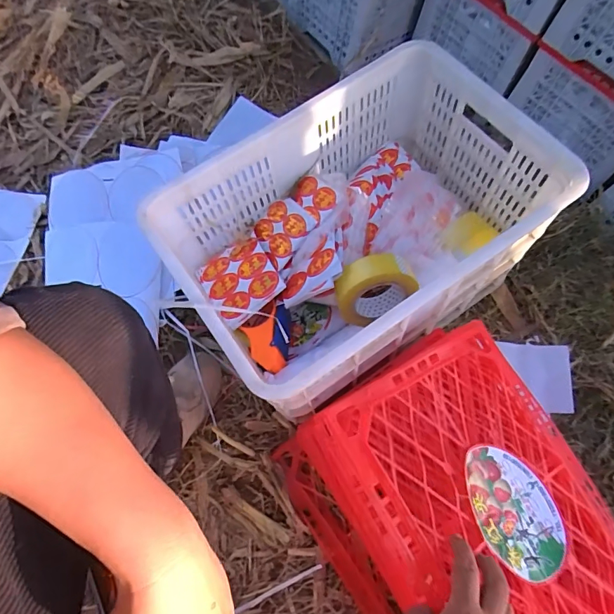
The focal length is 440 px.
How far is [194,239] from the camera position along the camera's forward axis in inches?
28.80

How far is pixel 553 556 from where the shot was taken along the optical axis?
507 mm

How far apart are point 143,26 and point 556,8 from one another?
0.899 metres

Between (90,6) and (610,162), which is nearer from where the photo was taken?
(610,162)

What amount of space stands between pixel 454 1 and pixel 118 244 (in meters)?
0.862

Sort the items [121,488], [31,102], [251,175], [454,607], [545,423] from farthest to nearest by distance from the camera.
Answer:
1. [31,102]
2. [251,175]
3. [545,423]
4. [454,607]
5. [121,488]

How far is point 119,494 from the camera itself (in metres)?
0.279

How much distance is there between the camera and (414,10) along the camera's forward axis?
99.1cm

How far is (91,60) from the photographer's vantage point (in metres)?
1.039

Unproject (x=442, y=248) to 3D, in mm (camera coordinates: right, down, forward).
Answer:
(223, -96, 716)

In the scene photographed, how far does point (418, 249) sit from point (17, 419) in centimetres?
59.7

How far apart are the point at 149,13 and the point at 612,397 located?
1.281 meters

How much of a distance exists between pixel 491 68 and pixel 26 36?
1087mm

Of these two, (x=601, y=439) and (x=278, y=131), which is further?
(x=601, y=439)

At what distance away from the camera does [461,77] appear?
0.667 meters

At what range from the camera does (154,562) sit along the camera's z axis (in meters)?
0.271

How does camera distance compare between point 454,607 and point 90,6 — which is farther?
point 90,6

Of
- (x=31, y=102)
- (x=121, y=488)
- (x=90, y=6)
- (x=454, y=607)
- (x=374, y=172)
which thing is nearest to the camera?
(x=121, y=488)

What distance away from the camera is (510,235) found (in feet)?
1.803

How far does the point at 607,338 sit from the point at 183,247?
2.478 feet

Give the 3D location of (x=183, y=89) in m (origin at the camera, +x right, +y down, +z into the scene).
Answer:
(-0.289, -0.507, 1.020)

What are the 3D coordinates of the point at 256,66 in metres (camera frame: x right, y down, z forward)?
(-0.121, -0.569, 1.034)

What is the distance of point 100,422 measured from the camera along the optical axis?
0.305 m
